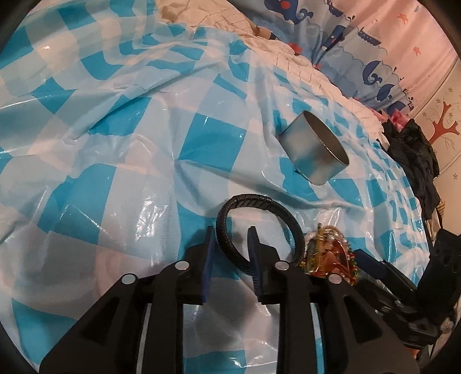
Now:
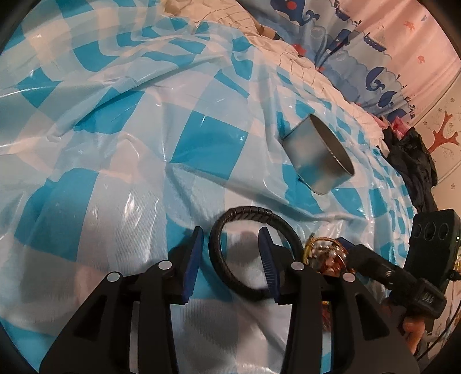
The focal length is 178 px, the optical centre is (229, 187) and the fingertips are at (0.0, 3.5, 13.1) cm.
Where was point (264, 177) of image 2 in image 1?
[262, 169]
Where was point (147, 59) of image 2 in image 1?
[152, 68]
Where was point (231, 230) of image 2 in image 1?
[236, 214]
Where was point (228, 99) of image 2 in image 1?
[227, 101]
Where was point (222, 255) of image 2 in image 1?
[229, 236]
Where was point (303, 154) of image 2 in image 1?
[298, 148]
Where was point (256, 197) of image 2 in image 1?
[257, 186]
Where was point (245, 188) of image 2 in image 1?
[246, 179]
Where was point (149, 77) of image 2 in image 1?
[155, 85]
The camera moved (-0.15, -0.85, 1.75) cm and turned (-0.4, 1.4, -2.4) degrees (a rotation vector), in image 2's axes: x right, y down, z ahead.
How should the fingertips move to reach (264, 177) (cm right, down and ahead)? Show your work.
Match in image 1: (262, 169)
Lens distortion: small
With the camera's turn undone = (262, 169) rotated by (0.4, -1.4, 2.4) degrees = (258, 169)
Disparity in y = 169 - 177 = -8 px, too small to triangulate
Depth ~ 15.2 cm
Right of the camera = (x - centre x) * depth / focal length = (264 - 229) * 15.2 / 178 = 3.0 cm
Down from the camera = (y - centre y) * depth / focal length = (177 - 187) * 15.2 / 178 = -0.9 cm
Offset = (right, down, depth) - fingertips = (3.0, -0.9, 15.2) - (0.0, 3.5, 13.1) = (3.0, -4.4, 2.1) cm
Between the fingers? no
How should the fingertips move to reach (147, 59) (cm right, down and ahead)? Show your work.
Match in image 1: (152, 68)
Lens distortion: too large to triangulate
Depth ~ 12.8 cm
Right of the camera ~ -8.1 cm
Down from the camera ~ -12.7 cm
Offset = (right, down, depth) - fingertips = (-8.1, -12.7, 12.8) - (0.0, 3.5, 13.1) = (-8.1, -16.2, -0.3) cm
Between the fingers? no
